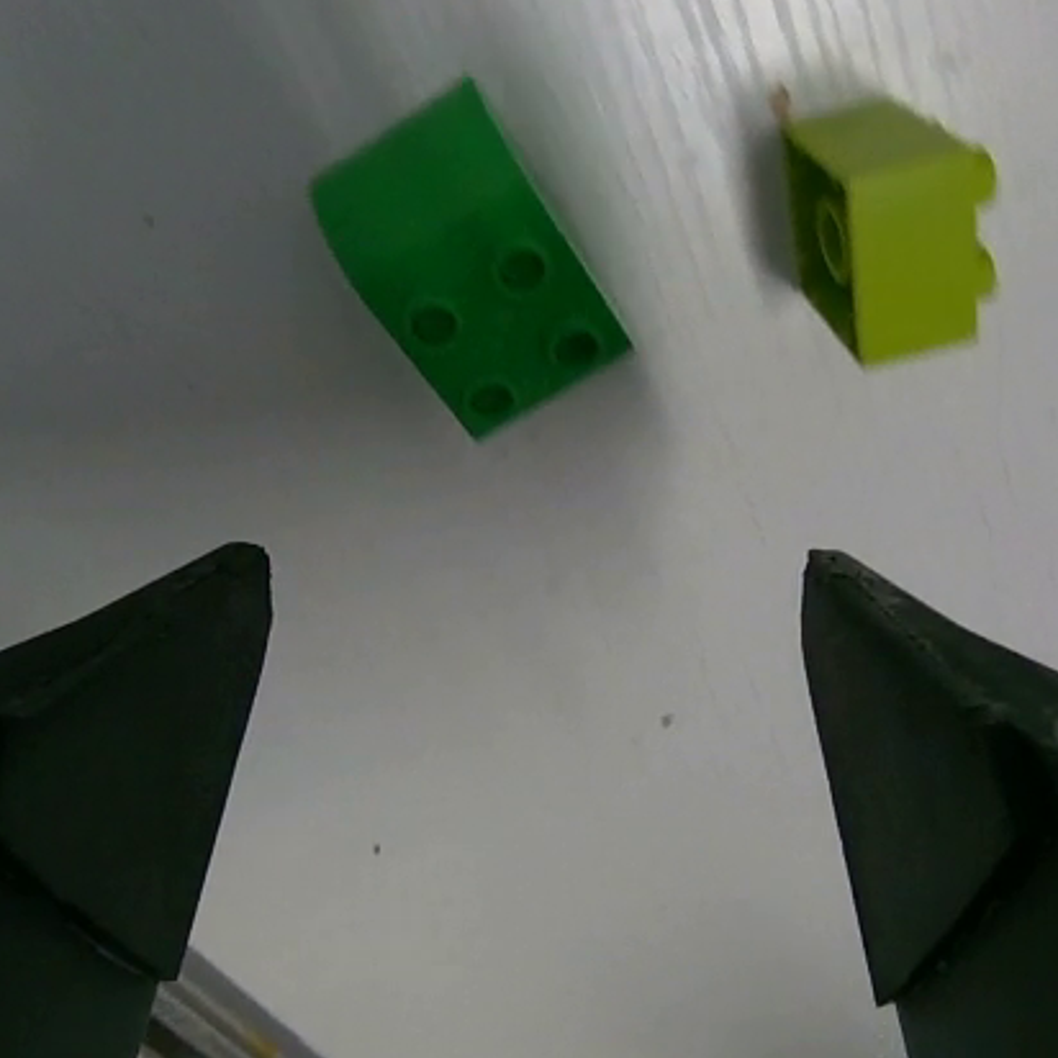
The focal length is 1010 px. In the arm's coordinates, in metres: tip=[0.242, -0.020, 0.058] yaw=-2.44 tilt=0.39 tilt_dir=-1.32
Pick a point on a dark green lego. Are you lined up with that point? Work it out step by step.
Dark green lego: pixel (473, 258)
Spot straight below the gripper: (494, 418)
Gap right in the picture ~ -0.004 m
Gap up in the picture ~ 0.039 m
Picture right, in the arm's axes = (cos(yaw), sin(yaw)) = (cos(-2.44), sin(-2.44)) = (-0.764, -0.645)
Picture up, in the arm's axes = (-sin(yaw), cos(yaw)) = (0.645, -0.764)
Move = gap right * picture right + gap up * picture up = -0.004 * (-0.764, -0.645) + 0.039 * (0.645, -0.764) = (0.028, -0.027) m
Goal = tip + move = (0.242, -0.020) + (0.028, -0.027) = (0.270, -0.047) m
Length of the move = sqrt(0.028**2 + (-0.027)**2) = 0.039 m
Lined up (within 0.02 m)? 0.039 >= 0.02, so no
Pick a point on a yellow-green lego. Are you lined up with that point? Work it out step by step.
Yellow-green lego: pixel (889, 232)
Spot straight below the gripper: (494, 418)
Gap right in the picture ~ 0.055 m
Gap up in the picture ~ 0.044 m
Picture right, in the arm's axes = (cos(yaw), sin(yaw)) = (cos(-2.44), sin(-2.44)) = (-0.764, -0.645)
Picture up, in the arm's axes = (-sin(yaw), cos(yaw)) = (0.645, -0.764)
Move = gap right * picture right + gap up * picture up = 0.055 * (-0.764, -0.645) + 0.044 * (0.645, -0.764) = (-0.014, -0.069) m
Goal = tip + move = (0.242, -0.020) + (-0.014, -0.069) = (0.228, -0.089) m
Length of the move = sqrt((-0.014)**2 + (-0.069)**2) = 0.070 m
Lined up (within 0.02 m)? 0.070 >= 0.02, so no
